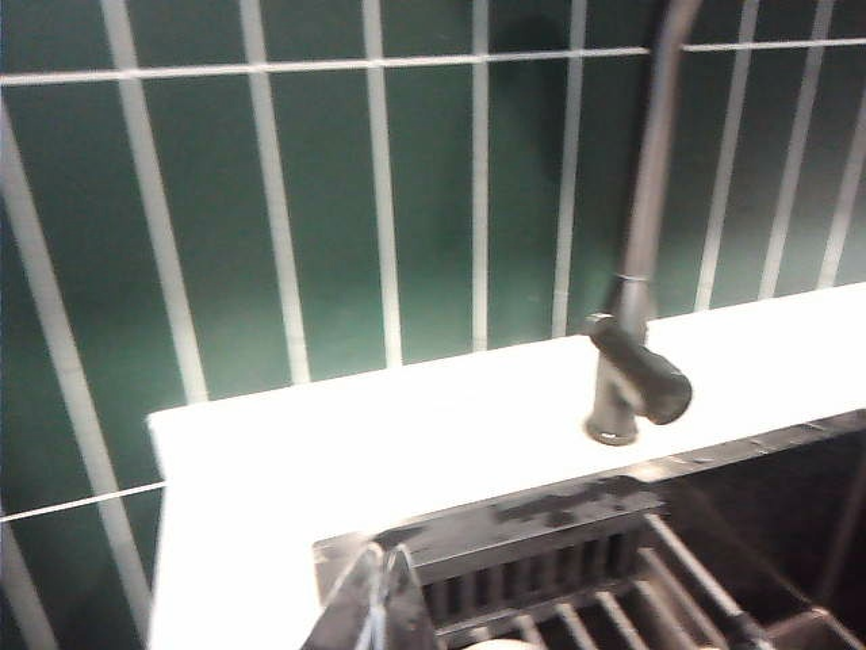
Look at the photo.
Input: Compute the x-y correction (end-effector frame, no approach) needed to point the gripper at the slatted rack at 583,596.
Output: 108mm right / 309mm down.
Input: Along the direction of approach, how far does the bare white ledge at 406,434 lie ahead of the tips?
Output: 350mm.
Input: teleop check: sideways distance from claw to the faucet at 637,367?
Output: 137mm right.
Input: If the gripper moves 200mm in the direction it points, is it still short of the faucet at 637,367, or not? Answer yes or no.
Output: Yes.
Input: How much further along its pointing direction must the tool tip go to reach the level of the slatted rack at 583,596?
Output: 233mm.
